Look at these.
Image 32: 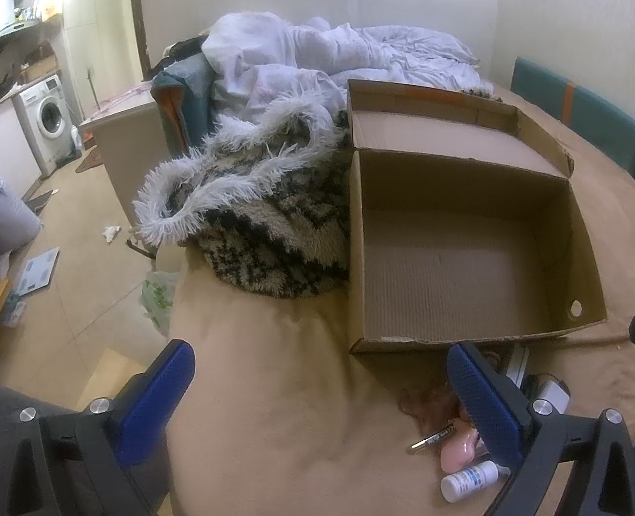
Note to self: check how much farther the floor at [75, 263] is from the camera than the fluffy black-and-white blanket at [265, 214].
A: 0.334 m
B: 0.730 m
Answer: B: 0.730 m
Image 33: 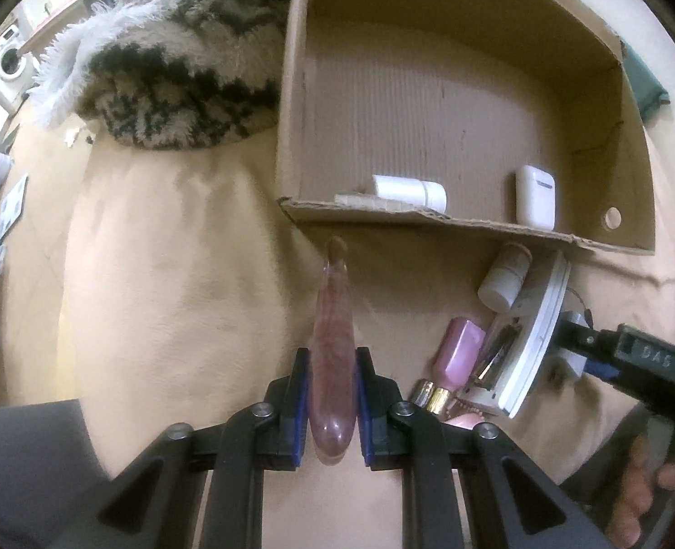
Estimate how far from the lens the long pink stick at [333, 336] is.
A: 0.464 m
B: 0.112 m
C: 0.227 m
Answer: B: 0.112 m
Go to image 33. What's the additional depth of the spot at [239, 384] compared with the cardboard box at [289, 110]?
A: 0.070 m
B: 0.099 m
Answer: A: 0.070 m
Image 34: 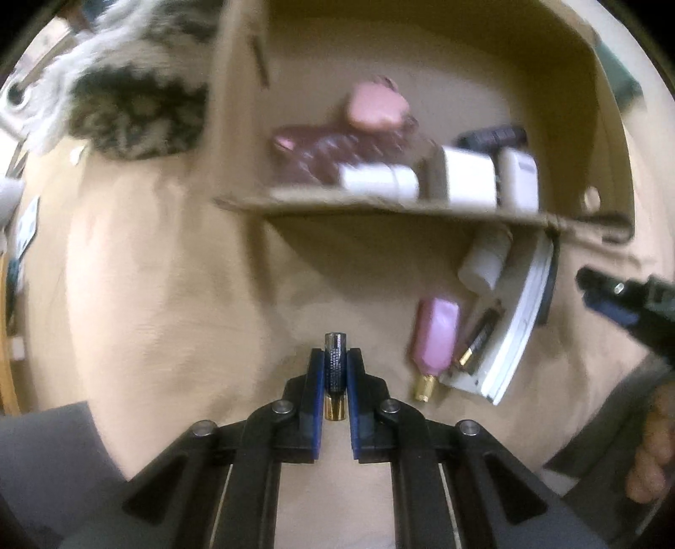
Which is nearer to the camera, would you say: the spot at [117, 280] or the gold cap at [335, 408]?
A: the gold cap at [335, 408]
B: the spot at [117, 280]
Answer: A: the gold cap at [335, 408]
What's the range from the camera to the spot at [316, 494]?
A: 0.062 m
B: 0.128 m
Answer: B: 0.128 m
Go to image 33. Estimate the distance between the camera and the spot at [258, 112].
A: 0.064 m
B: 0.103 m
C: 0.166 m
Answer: C: 0.166 m
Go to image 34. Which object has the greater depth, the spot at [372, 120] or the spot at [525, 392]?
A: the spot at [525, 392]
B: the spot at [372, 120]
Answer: A: the spot at [525, 392]
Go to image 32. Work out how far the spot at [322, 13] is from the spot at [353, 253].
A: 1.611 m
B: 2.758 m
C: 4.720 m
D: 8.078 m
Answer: A: 1.611 m
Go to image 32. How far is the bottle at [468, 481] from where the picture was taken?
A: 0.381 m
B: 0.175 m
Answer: B: 0.175 m
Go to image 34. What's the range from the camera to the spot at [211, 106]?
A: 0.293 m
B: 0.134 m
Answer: B: 0.134 m
